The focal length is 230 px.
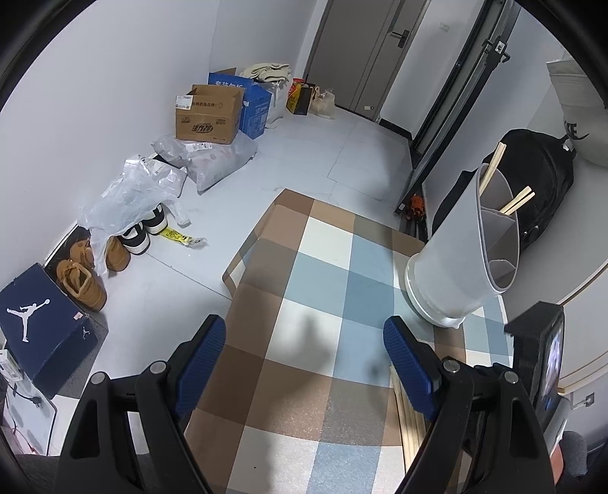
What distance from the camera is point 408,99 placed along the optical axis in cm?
170.5

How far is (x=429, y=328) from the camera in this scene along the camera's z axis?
0.25 meters

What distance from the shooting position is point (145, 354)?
0.49 meters

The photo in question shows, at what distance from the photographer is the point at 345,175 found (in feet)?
3.94

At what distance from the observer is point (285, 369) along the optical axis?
0.617 ft

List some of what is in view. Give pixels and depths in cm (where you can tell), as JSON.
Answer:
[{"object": "black backpack", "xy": [539, 171]}, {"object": "blue shoe box", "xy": [38, 319]}, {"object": "holder", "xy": [456, 266], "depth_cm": 19.8}]

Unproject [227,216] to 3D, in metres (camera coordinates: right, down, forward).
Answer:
(-0.279, -0.159, 0.823)

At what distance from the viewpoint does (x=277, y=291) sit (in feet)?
0.76

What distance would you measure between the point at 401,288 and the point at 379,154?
152.2cm

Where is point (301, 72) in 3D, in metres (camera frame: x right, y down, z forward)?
(-0.025, -1.865, 1.794)

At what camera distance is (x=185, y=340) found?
54.6 cm

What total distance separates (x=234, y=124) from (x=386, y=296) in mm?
925

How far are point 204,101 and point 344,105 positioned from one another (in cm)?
180.9

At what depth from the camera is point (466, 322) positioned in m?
0.27

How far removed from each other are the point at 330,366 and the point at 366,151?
1598mm

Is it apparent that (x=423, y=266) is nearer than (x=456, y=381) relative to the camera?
No

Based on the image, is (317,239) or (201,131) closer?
(317,239)

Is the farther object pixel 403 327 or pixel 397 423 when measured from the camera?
pixel 397 423
